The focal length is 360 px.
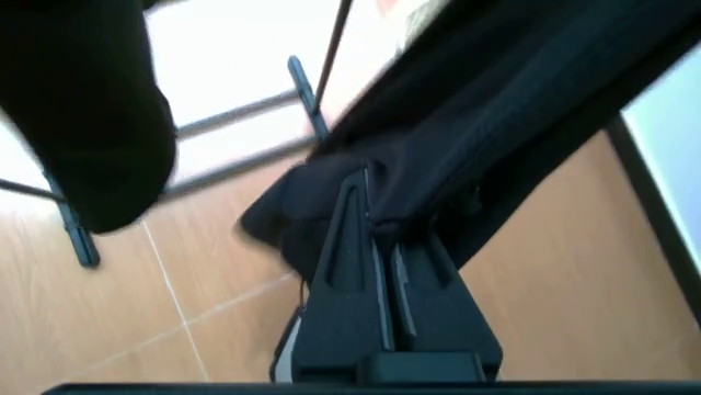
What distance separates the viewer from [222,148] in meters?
1.100

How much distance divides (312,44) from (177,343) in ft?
3.329

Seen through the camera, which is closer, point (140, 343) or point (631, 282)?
point (140, 343)

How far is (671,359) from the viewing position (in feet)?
4.288

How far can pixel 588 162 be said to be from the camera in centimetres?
138.7

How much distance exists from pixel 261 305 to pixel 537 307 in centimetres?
94.0

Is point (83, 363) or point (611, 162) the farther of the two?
point (611, 162)

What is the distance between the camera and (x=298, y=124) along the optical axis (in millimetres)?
1158

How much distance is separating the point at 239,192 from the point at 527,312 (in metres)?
1.047

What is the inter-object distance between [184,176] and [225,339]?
493 millimetres

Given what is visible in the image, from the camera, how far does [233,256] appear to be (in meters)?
1.067

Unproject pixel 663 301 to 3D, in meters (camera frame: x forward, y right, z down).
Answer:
(1.343, 1.207, 0.392)

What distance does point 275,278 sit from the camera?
3.551 feet

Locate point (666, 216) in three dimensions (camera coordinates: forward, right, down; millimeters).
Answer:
(1327, 1205, 71)

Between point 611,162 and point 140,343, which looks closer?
point 140,343

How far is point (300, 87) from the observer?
1.150m

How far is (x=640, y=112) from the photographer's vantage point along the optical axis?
1.283 metres

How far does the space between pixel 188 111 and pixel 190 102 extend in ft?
0.092

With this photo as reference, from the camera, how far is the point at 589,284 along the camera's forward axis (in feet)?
4.259

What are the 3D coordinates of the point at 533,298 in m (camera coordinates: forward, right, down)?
(1.246, 0.662, 0.354)

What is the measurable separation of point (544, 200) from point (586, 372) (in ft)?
2.006
